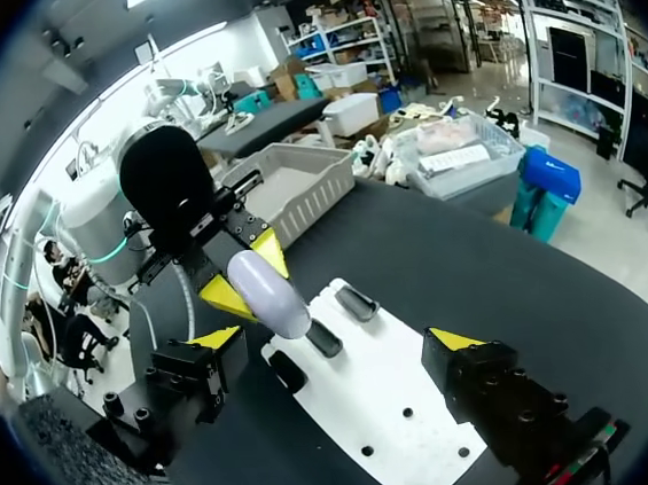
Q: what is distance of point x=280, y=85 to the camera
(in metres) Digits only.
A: 2.91
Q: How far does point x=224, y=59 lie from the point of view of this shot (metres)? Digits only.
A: 3.24
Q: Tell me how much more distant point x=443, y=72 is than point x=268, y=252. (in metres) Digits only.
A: 3.52
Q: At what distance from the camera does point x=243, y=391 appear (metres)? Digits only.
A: 0.28
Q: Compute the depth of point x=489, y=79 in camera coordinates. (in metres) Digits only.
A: 2.91
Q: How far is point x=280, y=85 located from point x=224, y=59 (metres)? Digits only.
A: 1.70
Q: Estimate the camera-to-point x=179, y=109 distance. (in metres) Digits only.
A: 2.57
